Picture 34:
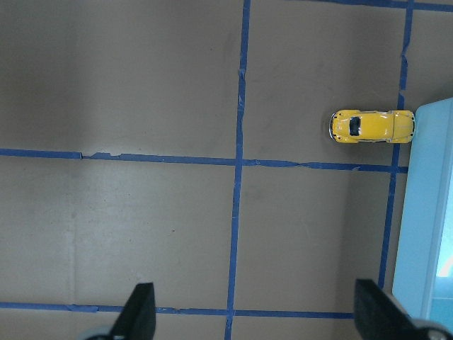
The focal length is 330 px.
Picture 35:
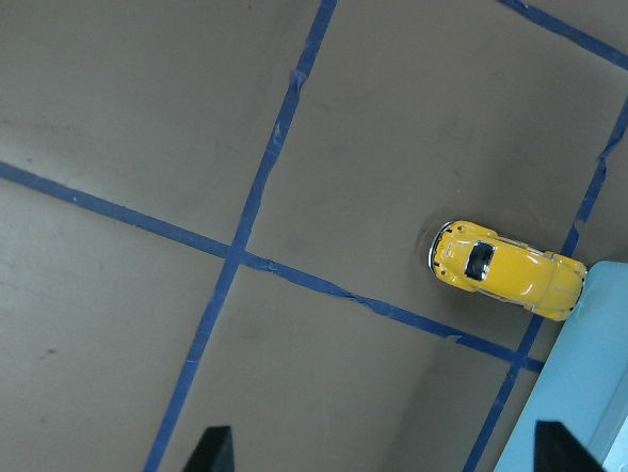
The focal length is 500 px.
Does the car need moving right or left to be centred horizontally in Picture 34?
left
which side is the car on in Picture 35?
right
